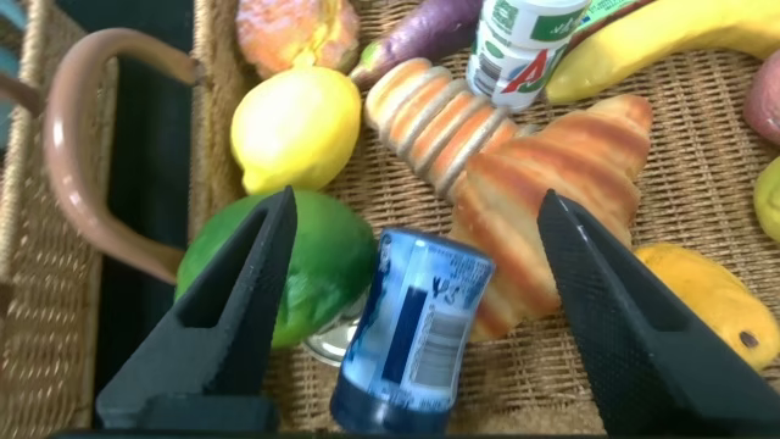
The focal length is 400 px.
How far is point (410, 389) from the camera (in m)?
0.143
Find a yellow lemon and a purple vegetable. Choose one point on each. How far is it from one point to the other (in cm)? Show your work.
Yellow lemon: pixel (296, 128), depth: about 20.6 cm
Purple vegetable: pixel (419, 44), depth: about 25.1 cm
Offset across the image: about 9.3 cm
Depth offset = 25.1 - 20.6 = 4.5 cm
Total distance = sqrt(offset across the image^2 + depth offset^2) = sqrt(9.3^2 + 4.5^2) = 10.3 cm
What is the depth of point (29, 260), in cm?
20.6
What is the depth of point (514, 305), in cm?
18.2
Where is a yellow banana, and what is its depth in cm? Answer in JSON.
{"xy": [683, 29], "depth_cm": 23.9}
